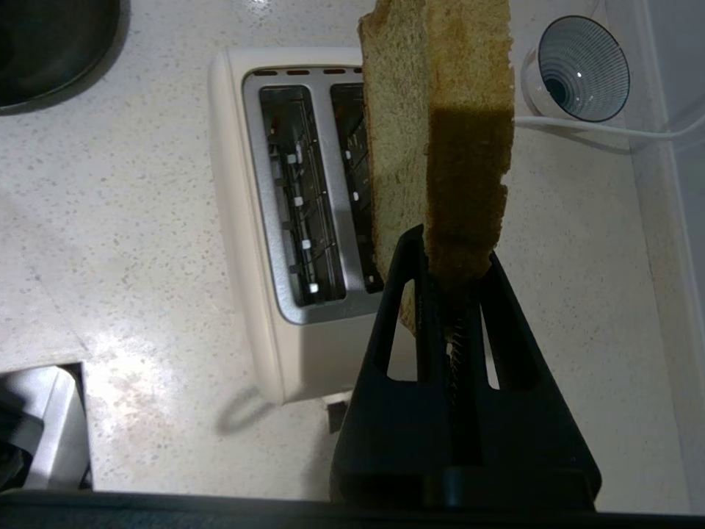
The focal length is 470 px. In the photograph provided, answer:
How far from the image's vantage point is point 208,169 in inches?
16.75

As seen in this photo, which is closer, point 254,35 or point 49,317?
point 49,317

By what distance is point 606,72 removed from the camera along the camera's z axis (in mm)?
490

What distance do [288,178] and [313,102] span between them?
0.049 metres

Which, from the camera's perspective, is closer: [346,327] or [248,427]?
[346,327]

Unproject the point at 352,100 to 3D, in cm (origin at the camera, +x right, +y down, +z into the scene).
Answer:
(0.1, -10.1, 29.1)

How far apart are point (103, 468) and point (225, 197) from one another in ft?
0.815

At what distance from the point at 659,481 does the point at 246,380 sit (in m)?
0.475

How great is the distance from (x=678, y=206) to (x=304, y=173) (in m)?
0.456

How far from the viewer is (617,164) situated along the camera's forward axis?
53.8 centimetres

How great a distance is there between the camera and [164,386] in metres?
0.399

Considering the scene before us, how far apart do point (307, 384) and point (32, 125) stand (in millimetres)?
315

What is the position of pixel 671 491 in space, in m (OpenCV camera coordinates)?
(0.370, 0.264, 0.509)

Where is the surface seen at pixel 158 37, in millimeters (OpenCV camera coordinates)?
(-167, -197, 426)

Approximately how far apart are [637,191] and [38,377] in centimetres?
103.4

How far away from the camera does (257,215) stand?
0.267m

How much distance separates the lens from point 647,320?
0.524 m

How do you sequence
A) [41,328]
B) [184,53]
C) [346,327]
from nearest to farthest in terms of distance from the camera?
[346,327]
[41,328]
[184,53]

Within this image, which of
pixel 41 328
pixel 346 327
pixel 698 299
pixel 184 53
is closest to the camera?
pixel 346 327

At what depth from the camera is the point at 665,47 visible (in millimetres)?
509

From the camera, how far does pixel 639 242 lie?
0.534 m

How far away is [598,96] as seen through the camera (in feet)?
1.607

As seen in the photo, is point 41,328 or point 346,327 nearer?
point 346,327
